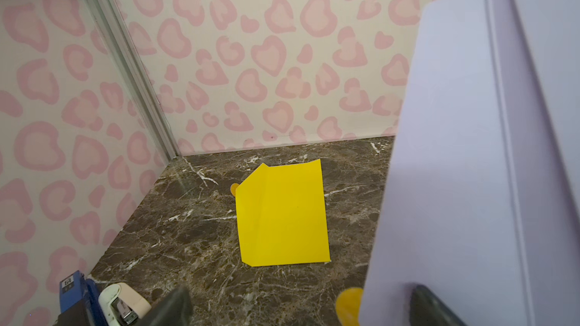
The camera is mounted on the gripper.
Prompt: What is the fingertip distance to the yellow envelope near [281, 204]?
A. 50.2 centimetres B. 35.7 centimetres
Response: B

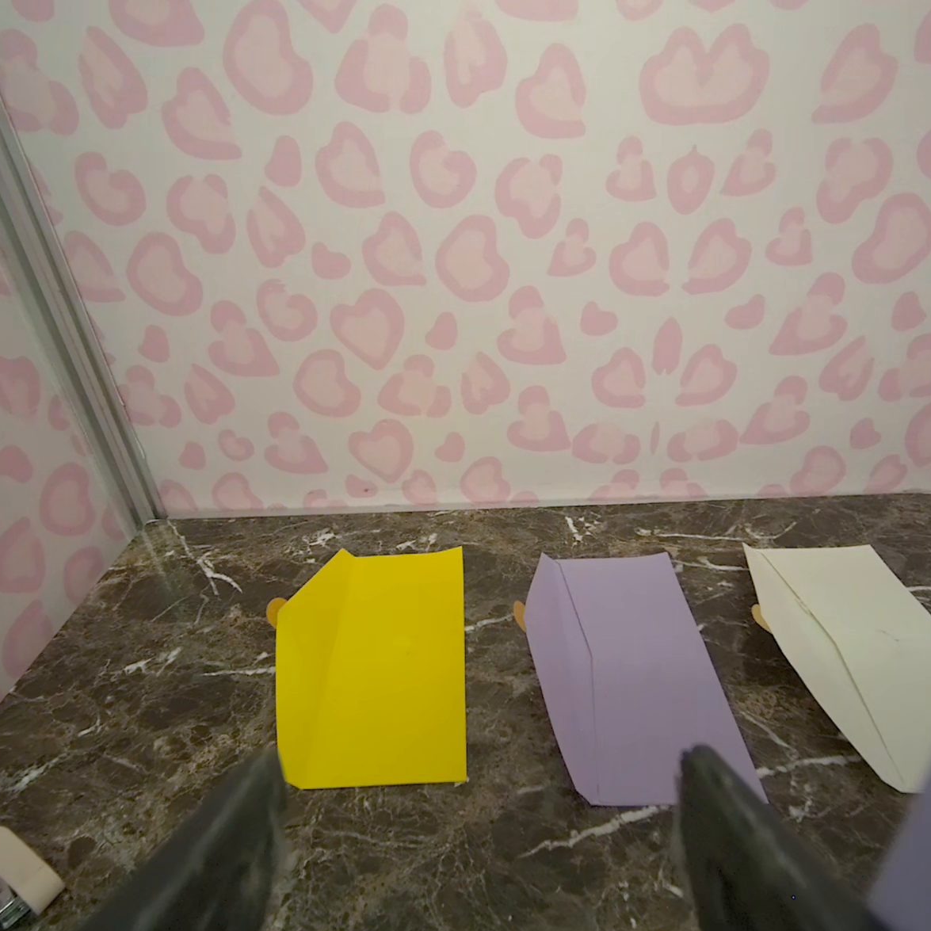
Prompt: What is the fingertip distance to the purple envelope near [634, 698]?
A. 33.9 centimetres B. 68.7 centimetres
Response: A

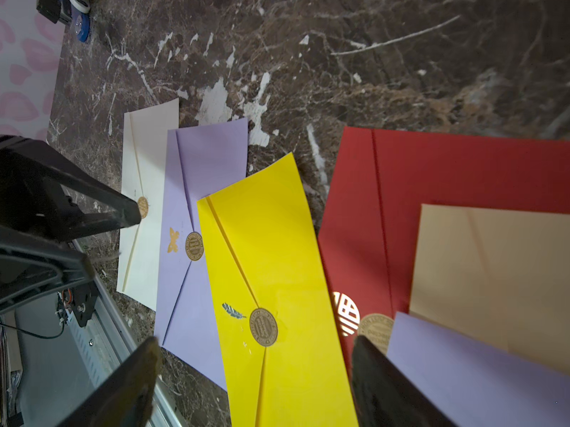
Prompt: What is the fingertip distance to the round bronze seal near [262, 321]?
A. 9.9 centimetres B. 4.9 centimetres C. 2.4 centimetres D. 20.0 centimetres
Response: A

